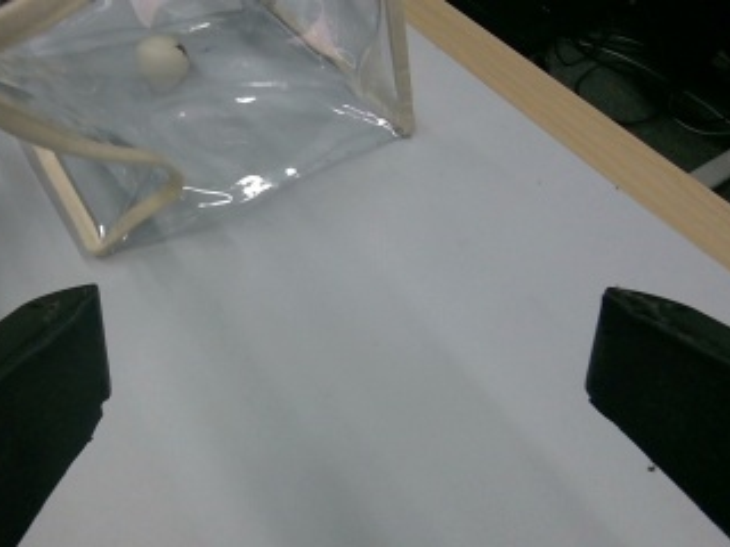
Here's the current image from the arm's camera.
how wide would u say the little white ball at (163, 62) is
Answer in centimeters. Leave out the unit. 4.1
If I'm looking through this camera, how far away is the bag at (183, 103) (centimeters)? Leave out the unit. 38.1
